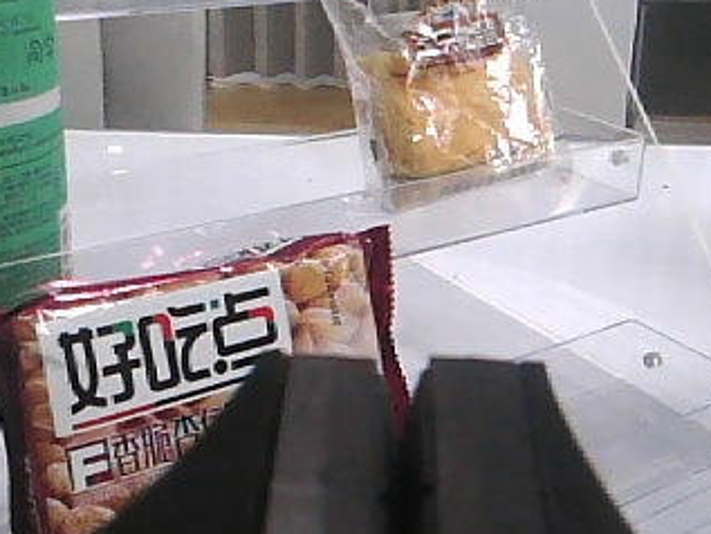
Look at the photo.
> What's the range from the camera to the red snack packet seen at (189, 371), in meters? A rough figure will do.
0.35 meters
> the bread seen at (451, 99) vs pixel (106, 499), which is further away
the bread seen at (451, 99)
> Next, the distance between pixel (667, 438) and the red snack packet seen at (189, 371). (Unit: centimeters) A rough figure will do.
25 centimeters
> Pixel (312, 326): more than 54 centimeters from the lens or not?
no
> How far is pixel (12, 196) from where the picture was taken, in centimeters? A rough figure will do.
35 centimeters
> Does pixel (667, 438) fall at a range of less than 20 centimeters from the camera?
no
